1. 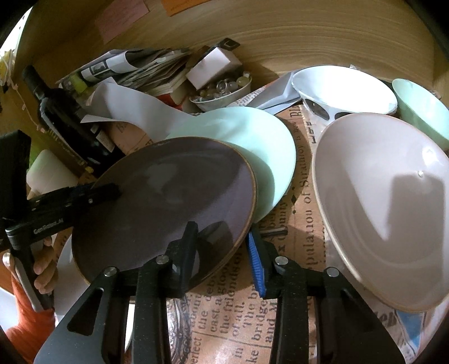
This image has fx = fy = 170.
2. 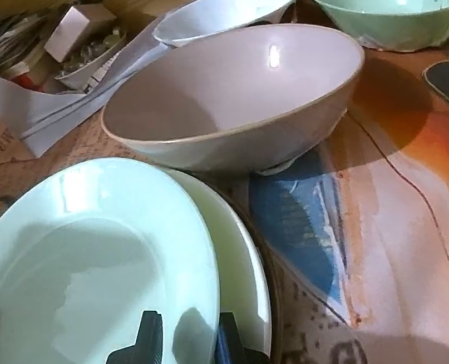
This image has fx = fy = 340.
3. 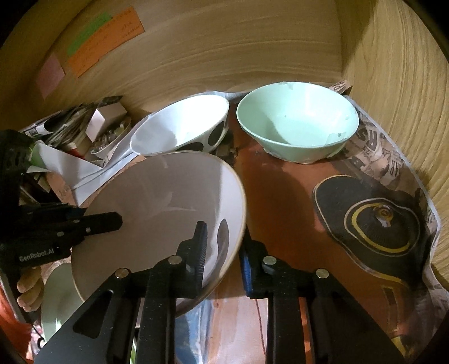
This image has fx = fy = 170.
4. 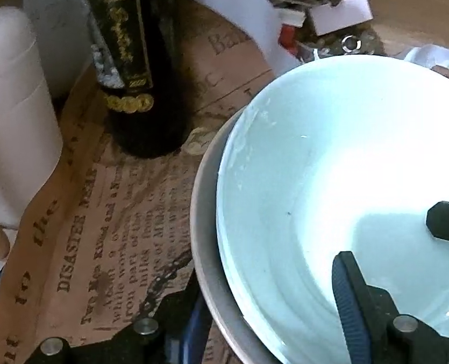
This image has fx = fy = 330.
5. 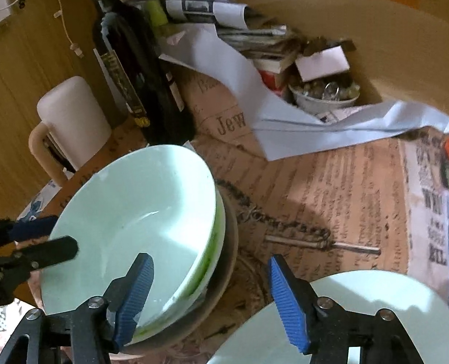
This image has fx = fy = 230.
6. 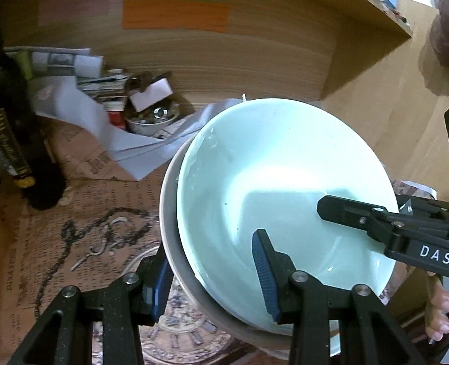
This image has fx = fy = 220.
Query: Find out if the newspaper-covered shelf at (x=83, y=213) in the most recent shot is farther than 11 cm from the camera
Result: yes
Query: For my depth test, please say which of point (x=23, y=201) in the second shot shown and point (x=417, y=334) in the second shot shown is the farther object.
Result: point (x=23, y=201) in the second shot shown
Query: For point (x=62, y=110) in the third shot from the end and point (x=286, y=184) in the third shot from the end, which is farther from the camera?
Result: point (x=62, y=110) in the third shot from the end
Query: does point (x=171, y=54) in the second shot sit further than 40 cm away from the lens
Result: no
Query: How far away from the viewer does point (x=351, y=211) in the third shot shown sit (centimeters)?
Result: roughly 13.0 cm
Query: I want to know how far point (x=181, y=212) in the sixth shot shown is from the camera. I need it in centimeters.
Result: roughly 9.5 cm
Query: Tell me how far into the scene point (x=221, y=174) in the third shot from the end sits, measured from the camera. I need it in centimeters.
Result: roughly 10.4 cm
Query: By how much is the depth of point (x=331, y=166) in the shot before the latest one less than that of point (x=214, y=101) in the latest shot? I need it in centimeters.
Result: 24.6 cm
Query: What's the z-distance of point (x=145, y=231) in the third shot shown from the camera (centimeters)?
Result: roughly 16.5 cm
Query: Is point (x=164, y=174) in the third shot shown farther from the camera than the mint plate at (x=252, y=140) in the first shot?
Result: no
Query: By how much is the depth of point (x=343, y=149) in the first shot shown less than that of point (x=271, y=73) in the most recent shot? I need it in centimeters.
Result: 36.1 cm
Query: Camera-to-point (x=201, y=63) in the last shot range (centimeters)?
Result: roughly 40.4 cm
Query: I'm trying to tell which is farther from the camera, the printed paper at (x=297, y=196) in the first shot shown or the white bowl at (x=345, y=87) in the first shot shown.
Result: the white bowl
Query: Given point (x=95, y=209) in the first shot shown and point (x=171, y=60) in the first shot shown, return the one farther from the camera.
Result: point (x=171, y=60) in the first shot shown
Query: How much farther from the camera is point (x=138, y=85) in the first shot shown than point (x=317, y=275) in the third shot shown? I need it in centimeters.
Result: 14.5 cm
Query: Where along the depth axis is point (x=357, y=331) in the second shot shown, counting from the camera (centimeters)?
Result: roughly 12.1 cm
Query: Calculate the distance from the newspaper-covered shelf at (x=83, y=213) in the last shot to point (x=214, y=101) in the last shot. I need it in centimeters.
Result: roughly 37.3 cm
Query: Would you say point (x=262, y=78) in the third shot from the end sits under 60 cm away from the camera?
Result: yes
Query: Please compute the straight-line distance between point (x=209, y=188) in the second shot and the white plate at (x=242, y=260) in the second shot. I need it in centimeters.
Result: roughly 4.3 cm
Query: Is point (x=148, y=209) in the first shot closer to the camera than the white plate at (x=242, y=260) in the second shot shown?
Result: no
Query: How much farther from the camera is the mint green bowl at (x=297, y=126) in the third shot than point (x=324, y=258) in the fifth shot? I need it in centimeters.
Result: 5.5 cm
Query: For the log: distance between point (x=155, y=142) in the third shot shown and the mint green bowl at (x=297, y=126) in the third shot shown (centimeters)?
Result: roughly 21.5 cm
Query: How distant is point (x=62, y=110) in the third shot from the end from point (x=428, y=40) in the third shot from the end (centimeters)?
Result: roughly 49.5 cm
